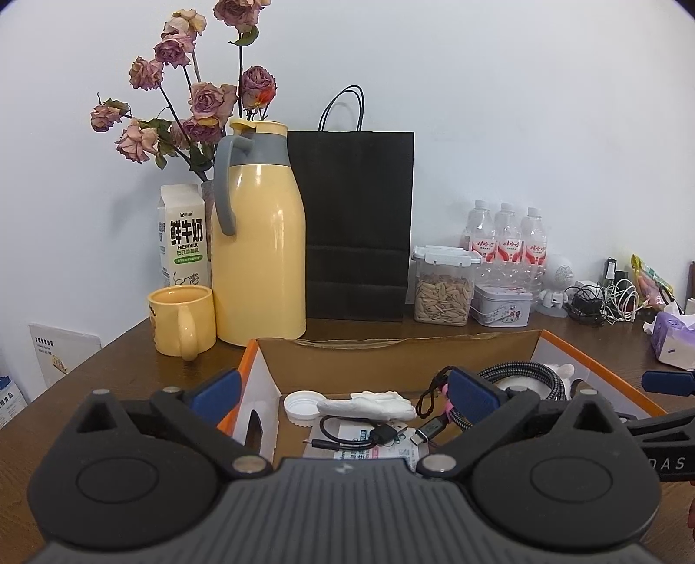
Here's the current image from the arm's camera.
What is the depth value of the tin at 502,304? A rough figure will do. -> 21 in.
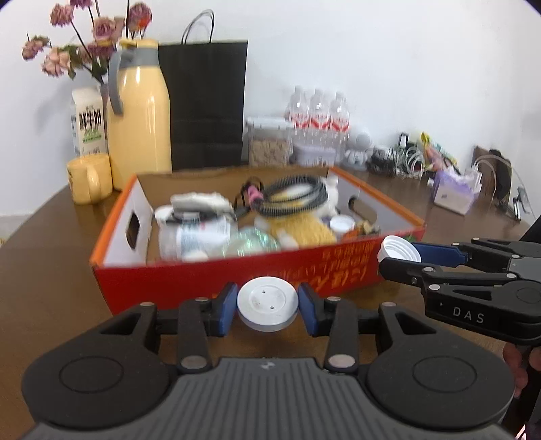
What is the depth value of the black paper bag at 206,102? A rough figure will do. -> 21 in.
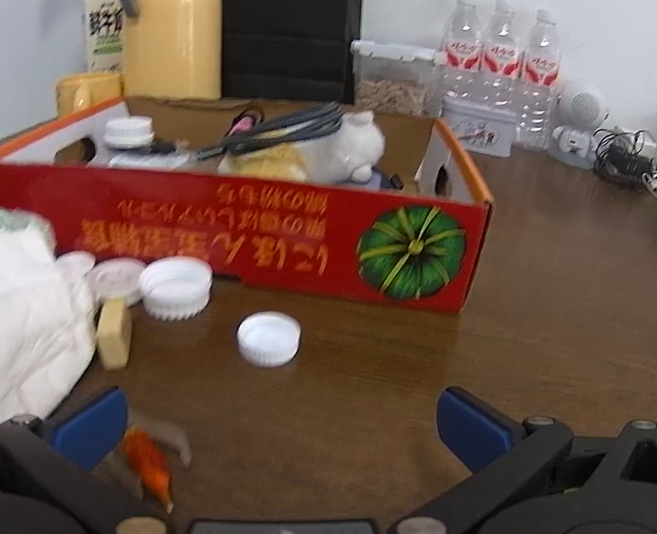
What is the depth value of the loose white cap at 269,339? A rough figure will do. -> 9 in.
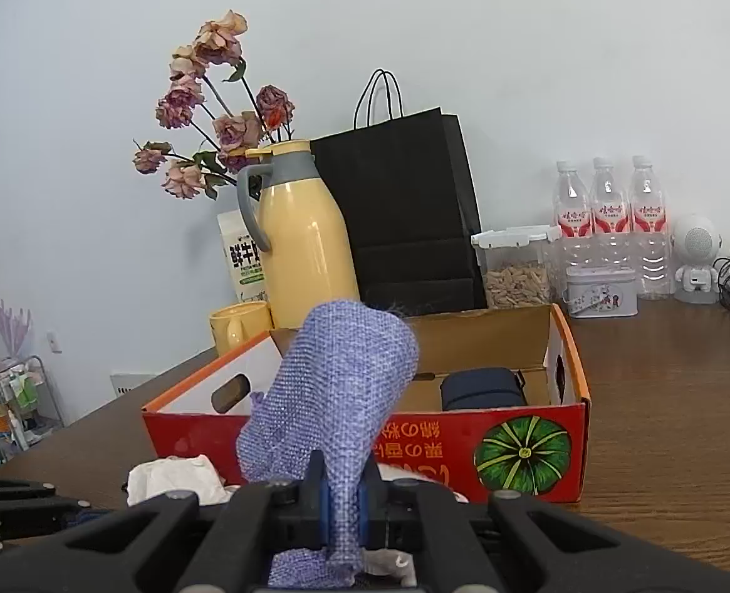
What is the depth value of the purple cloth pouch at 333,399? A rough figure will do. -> 5 in.
